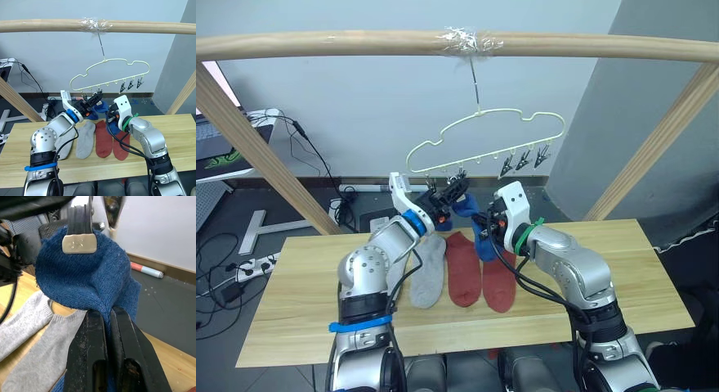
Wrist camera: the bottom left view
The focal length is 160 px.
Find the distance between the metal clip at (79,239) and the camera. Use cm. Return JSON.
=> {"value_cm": 10.4}
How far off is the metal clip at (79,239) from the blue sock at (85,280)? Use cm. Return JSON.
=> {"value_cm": 2.8}
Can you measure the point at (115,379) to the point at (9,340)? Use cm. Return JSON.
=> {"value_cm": 30.7}
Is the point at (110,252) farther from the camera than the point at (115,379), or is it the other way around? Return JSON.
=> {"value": "point at (110,252)"}
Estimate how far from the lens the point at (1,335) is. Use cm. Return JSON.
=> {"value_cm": 31.6}
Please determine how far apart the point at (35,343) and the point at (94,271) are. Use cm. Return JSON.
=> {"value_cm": 24.2}
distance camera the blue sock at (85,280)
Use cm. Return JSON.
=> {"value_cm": 11.4}
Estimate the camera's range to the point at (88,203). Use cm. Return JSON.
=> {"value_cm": 10.4}
